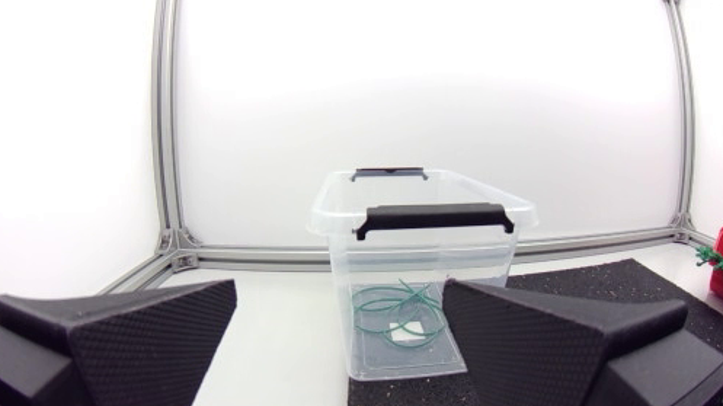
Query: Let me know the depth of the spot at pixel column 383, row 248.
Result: 24.9 centimeters
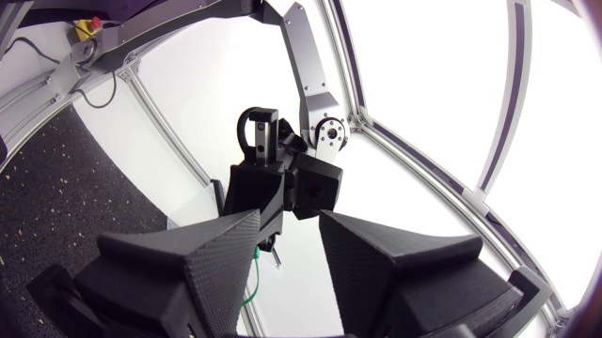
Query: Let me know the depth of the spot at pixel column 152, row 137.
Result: 59.9 centimeters
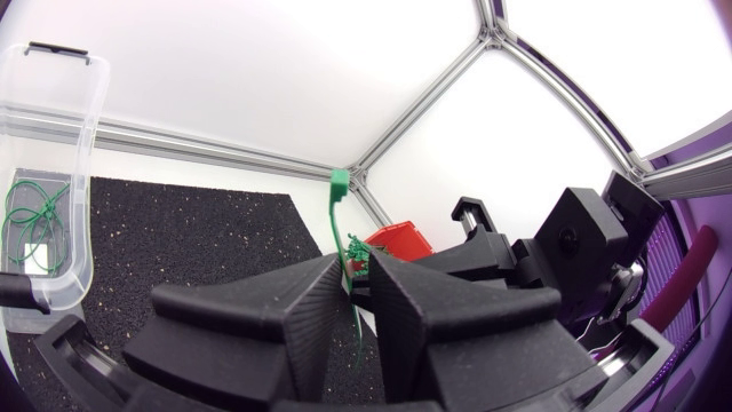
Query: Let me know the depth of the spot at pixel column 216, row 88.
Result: 42.0 centimeters
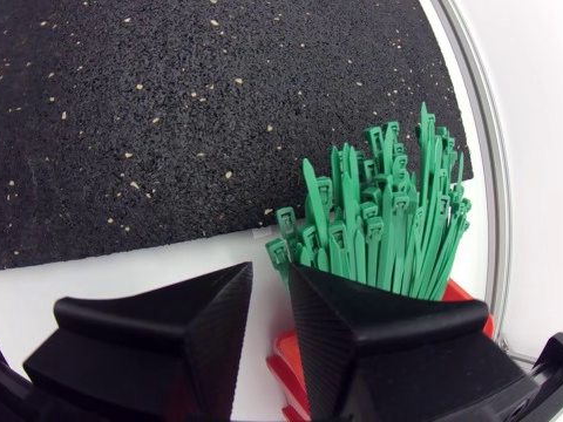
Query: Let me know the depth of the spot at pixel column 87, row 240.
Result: 14.1 centimeters
